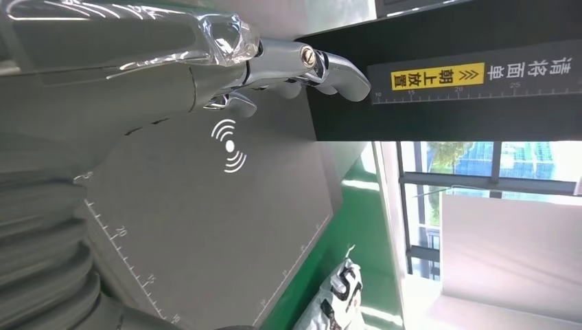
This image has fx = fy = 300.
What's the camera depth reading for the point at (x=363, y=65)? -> About 30.1 centimeters.
